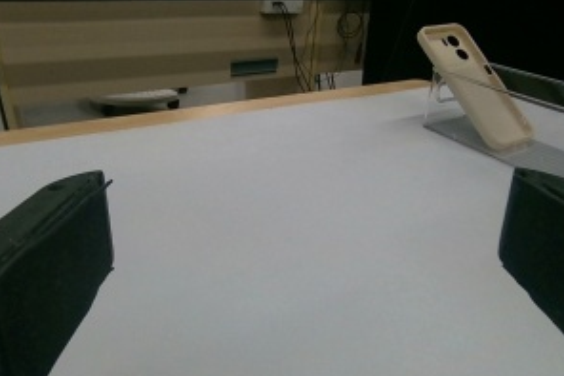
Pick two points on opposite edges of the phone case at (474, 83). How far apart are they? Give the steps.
Physical span: about 17.1 cm
Endpoints: (434, 24), (516, 146)
Span in the image = sqrt((516 - 434)^2 + (146 - 24)^2) = 147 px
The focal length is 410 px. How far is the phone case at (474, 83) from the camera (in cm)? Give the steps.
Depth = focal length * physical span / span in the image = 410 * 17.1 / 147 = 47.7 cm
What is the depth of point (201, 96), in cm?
230.1
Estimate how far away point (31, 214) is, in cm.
7.1
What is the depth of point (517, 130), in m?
0.455
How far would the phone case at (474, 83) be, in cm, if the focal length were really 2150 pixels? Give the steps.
Depth = focal length * physical span / span in the image = 2150 * 17.1 / 147 = 250.1 cm
